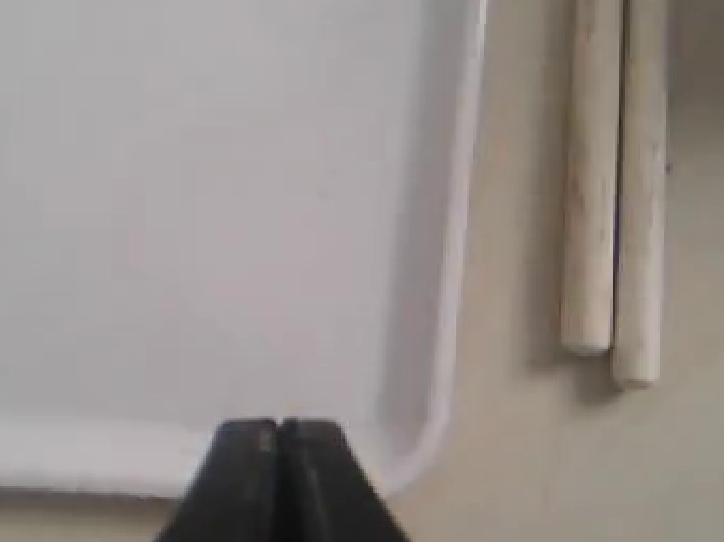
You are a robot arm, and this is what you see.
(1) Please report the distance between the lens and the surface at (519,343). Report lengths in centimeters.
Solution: 34.9 centimeters
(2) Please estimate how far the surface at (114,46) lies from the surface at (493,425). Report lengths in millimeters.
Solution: 171 millimeters
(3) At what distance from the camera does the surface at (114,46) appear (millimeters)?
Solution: 327 millimeters
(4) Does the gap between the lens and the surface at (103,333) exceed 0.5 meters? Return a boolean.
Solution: false
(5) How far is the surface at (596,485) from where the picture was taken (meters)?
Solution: 0.352 meters
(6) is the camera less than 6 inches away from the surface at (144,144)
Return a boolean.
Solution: false
